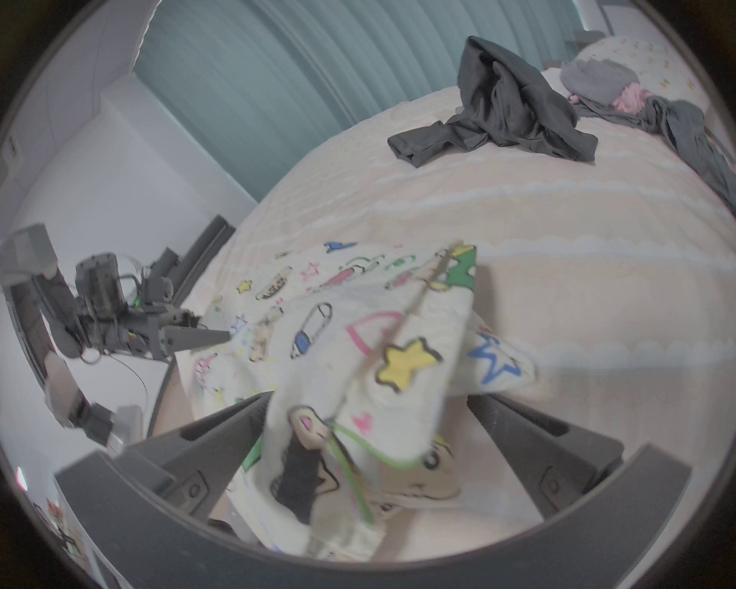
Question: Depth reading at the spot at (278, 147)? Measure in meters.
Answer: About 1.48m

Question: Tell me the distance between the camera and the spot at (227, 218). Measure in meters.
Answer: About 1.91m

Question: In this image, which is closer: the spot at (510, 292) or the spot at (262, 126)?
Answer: The spot at (510, 292)

